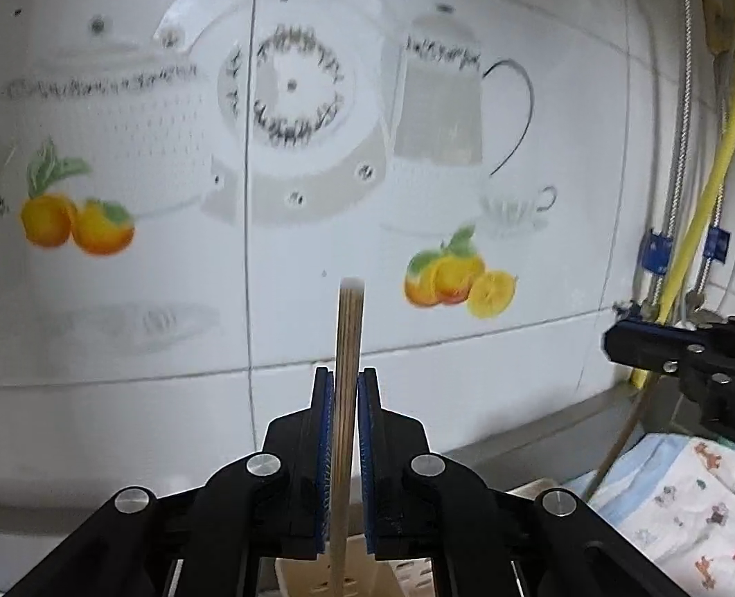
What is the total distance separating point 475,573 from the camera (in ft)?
0.177

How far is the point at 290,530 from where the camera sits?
0.069 m

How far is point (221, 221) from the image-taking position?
0.211m

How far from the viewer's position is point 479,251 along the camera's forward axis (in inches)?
11.35

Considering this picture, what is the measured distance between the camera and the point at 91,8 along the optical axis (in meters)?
0.141

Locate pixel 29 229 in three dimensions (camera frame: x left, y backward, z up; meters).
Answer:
(0.174, -0.167, 0.033)

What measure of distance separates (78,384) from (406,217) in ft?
0.732

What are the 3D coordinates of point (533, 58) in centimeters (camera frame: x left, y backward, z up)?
(-12.1, -25.3, 16.9)

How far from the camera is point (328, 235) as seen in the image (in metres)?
0.239

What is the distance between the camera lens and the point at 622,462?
46.9cm

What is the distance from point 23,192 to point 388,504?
0.714 feet

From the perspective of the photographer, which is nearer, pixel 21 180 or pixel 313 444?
pixel 313 444

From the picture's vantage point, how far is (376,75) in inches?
8.50

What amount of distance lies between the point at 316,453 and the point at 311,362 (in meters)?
0.180

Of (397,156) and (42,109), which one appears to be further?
(397,156)

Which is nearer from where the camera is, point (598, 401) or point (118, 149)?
point (118, 149)

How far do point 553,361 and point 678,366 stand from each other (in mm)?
240

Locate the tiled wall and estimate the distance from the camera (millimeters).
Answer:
(273, 171), 214 millimeters
